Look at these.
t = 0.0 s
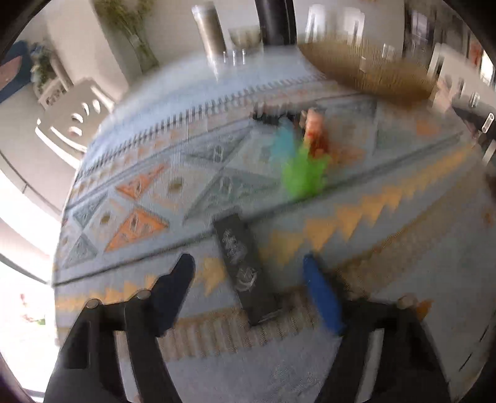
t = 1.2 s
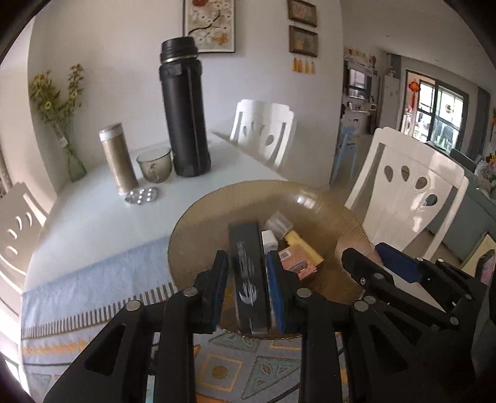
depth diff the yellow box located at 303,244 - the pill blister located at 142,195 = -6 inches.
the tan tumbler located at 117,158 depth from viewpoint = 16 inches.
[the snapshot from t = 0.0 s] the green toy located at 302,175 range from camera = 6 inches.
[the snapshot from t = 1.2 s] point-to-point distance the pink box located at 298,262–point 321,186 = 63 inches.
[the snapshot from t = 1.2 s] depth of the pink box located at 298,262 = 10 inches.
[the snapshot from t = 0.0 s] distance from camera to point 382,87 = 6 inches.
